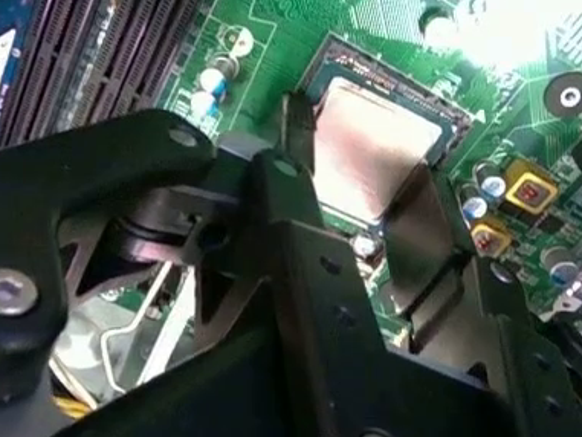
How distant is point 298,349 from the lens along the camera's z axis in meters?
0.077

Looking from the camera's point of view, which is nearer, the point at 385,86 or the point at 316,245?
the point at 316,245

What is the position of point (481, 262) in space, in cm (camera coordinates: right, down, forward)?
(3.9, 0.9, 12.3)

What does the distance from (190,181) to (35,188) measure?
30 mm

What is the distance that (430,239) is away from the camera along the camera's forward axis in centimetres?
13.7

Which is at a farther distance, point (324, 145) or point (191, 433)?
point (324, 145)

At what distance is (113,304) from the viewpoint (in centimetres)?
18.9

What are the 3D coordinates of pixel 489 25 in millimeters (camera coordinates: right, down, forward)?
(46, -45, 137)

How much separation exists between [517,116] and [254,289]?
91 millimetres

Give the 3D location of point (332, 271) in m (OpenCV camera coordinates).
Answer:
(0.006, 0.008, 0.090)

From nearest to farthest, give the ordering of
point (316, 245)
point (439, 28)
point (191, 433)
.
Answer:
1. point (191, 433)
2. point (316, 245)
3. point (439, 28)

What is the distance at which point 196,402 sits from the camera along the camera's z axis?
6.9 cm

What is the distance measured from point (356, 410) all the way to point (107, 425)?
27 mm

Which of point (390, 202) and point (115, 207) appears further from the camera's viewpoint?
point (390, 202)

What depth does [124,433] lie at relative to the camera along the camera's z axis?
0.206ft

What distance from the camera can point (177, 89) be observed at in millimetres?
151

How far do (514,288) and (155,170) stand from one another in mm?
73

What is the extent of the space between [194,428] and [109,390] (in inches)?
5.89

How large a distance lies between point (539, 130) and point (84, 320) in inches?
5.75

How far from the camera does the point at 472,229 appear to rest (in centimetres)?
15.9

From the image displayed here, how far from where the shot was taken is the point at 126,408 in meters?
0.067

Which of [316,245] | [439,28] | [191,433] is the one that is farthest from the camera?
[439,28]

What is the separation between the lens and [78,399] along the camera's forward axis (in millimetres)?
202
